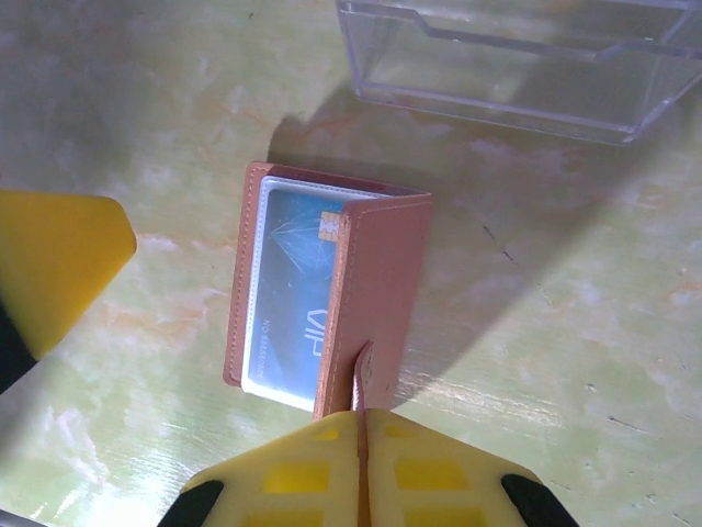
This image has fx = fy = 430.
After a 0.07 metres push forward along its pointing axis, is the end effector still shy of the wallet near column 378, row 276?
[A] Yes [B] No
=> [B]
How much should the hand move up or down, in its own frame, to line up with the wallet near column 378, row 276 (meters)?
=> up 0.018 metres
